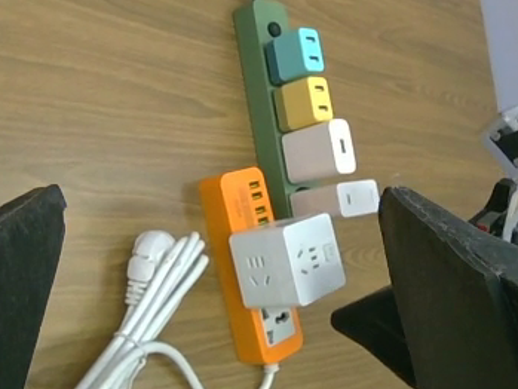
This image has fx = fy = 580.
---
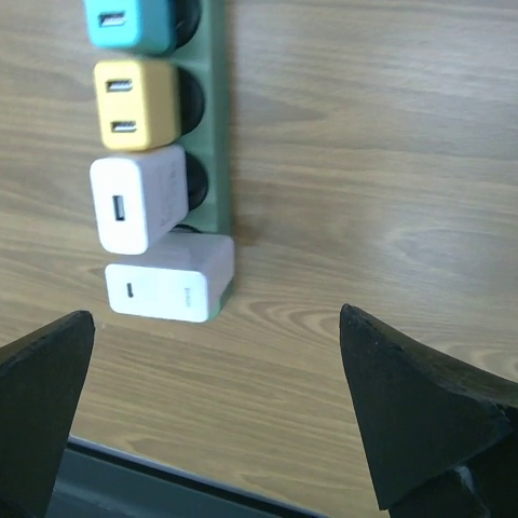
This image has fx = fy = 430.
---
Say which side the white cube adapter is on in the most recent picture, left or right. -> left
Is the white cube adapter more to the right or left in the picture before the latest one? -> right
